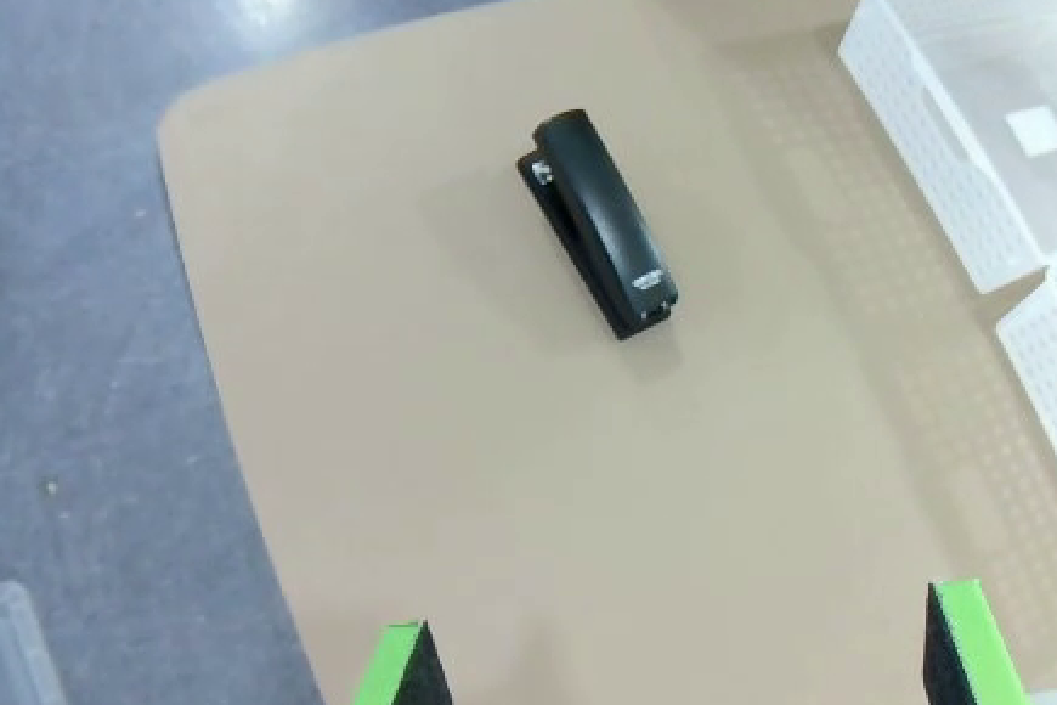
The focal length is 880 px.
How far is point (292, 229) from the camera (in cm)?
45.5
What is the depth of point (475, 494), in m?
0.432
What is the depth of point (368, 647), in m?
0.399
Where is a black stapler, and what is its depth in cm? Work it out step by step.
Location: (569, 168)
Edges: (543, 125), (655, 322)
Span in pixels = √((655 - 543)² + (322 - 125)²) = 227 px
Real span ≈ 11.6 cm
Distance from the camera = focal length × real span / span in pixels = 880 × 11.6 / 227 = 45.0 cm
